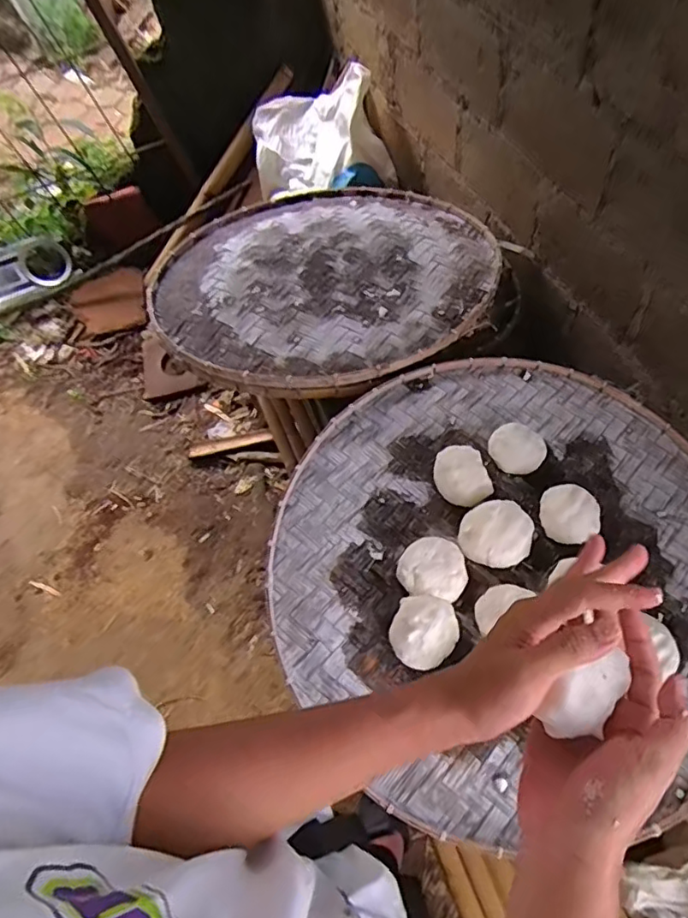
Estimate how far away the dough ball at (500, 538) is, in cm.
82.4
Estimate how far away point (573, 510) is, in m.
0.829
